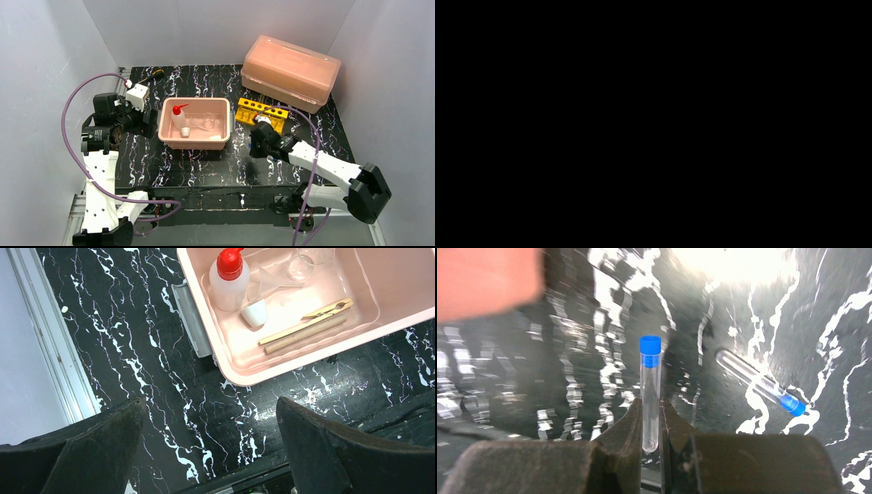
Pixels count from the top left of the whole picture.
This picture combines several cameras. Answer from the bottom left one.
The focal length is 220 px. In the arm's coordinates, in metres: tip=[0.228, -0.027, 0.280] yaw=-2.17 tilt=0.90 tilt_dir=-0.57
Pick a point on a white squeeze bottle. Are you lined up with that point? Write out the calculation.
White squeeze bottle: at (228, 279)
Going straight down, the gripper lands at: (217, 386)
Offset right in the picture ≈ 0.017 m
Offset up in the picture ≈ 0.147 m
Picture right, in the arm's axes = (cos(yaw), sin(yaw)) = (cos(-2.17), sin(-2.17)) = (-0.564, -0.826)
Picture up, in the arm's axes = (-sin(yaw), cos(yaw)) = (0.826, -0.564)
Move = offset right × picture right + offset up × picture up = 0.017 × (-0.564, -0.826) + 0.147 × (0.826, -0.564) = (0.112, -0.097) m
Target = tip + move = (0.228, -0.027) + (0.112, -0.097) = (0.340, -0.124) m
Distance to move = √(0.112² + (-0.097)²) = 0.148 m
Lined up (within 0.02 m)? 0.148 ≥ 0.02, so no
